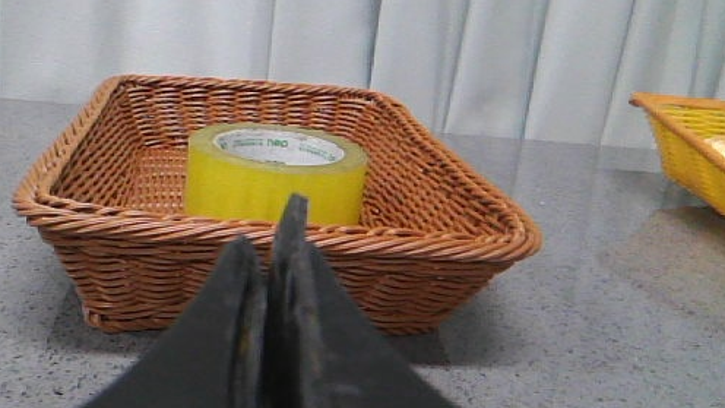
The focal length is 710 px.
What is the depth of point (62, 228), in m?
0.293
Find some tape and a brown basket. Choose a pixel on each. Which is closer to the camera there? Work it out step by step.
Tape: pixel (244, 170), depth ≈ 39.3 cm
Brown basket: pixel (411, 268), depth ≈ 31.4 cm
Compare the depths: 31.4 < 39.3
Closer to the camera: brown basket
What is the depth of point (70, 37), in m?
0.766
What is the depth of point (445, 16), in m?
0.788
